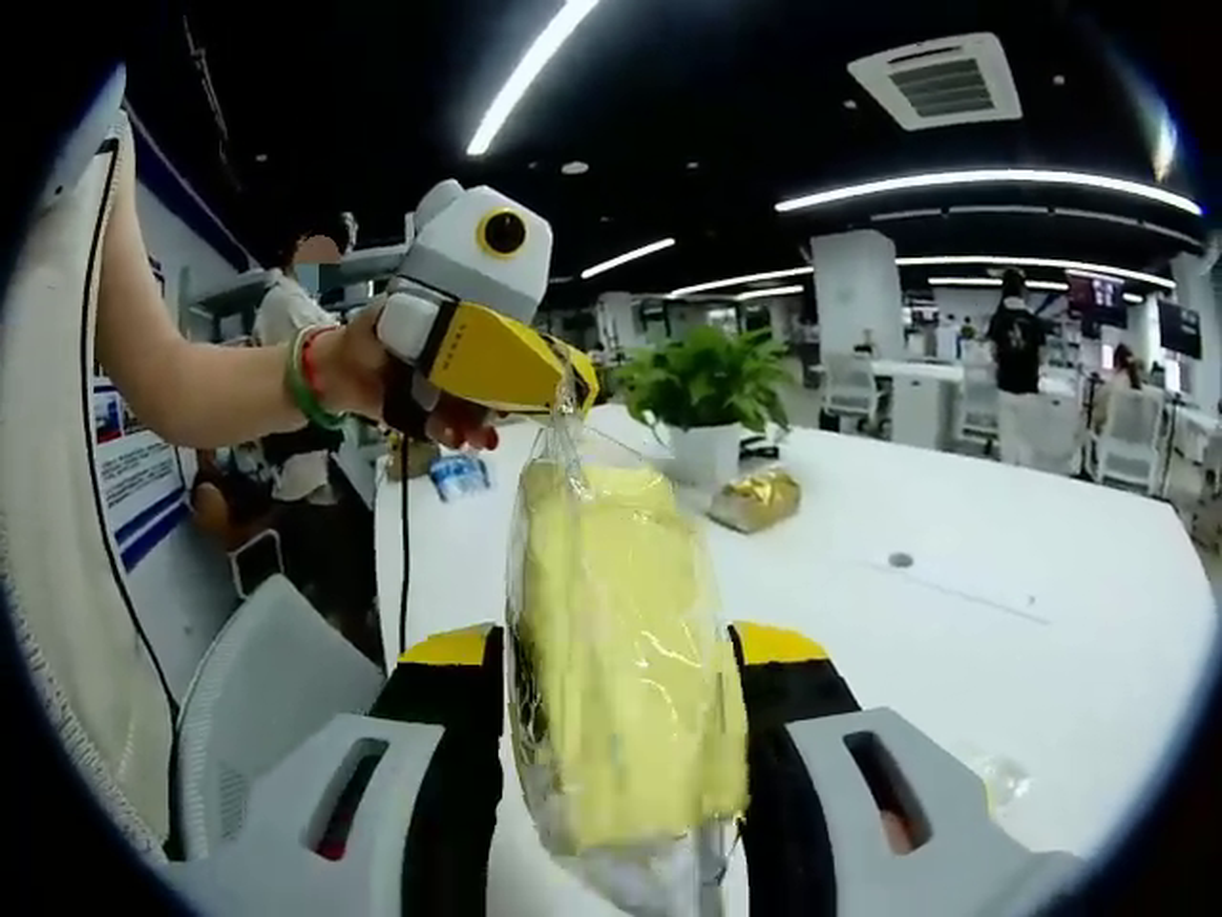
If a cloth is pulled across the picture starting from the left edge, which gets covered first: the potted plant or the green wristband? The green wristband.
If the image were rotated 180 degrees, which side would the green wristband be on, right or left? Right.
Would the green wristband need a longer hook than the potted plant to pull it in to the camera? No.
